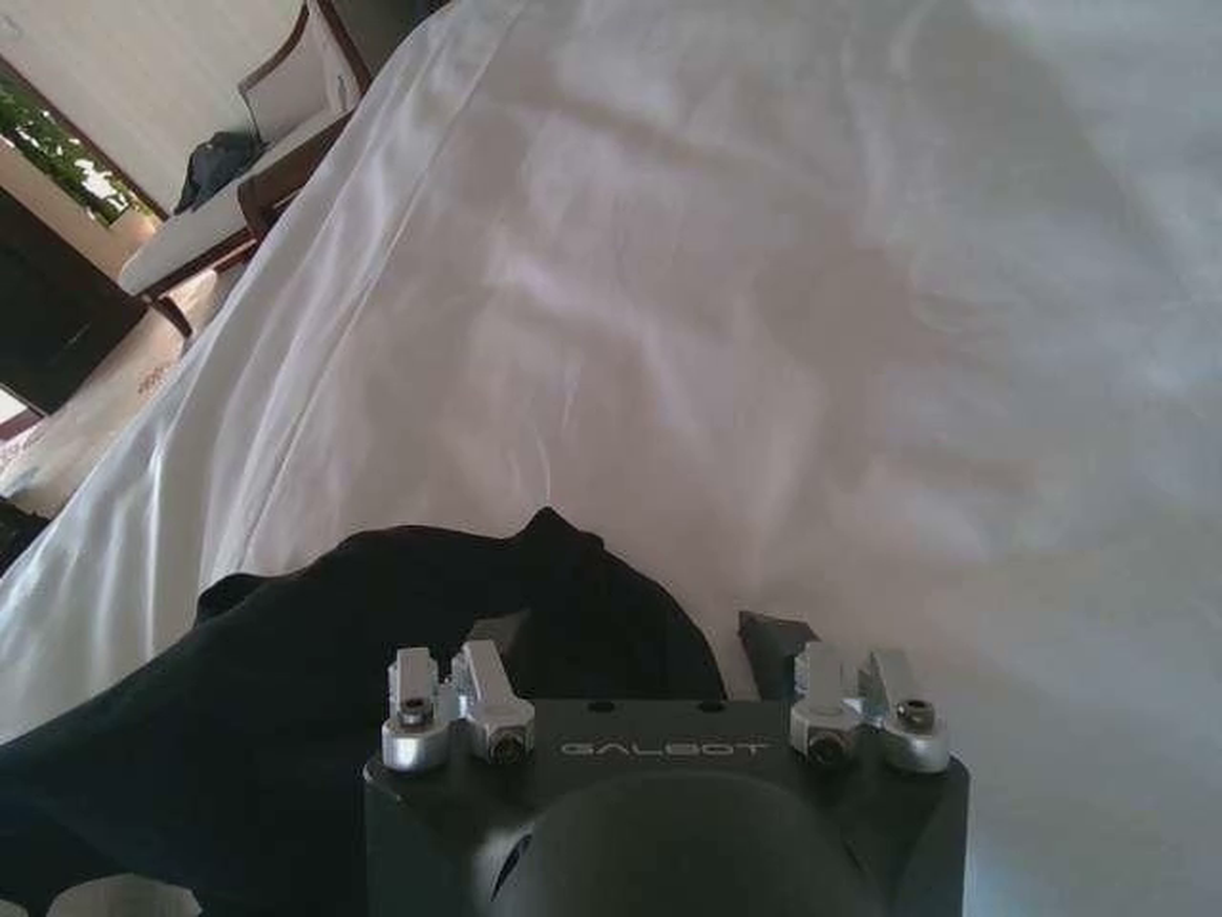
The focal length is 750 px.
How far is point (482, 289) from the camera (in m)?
0.427
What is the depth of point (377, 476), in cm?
35.2
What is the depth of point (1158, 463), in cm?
18.0
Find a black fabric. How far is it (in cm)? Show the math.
Location: (218, 161)
Opposite edges: (181, 190), (250, 136)
Apparent span = √((250 - 181)² + (190 - 136)²) = 88 px
Physical span ≈ 41.6 cm
Distance = focal length · physical span / apparent span = 750 · 41.6 / 88 = 354.5 cm
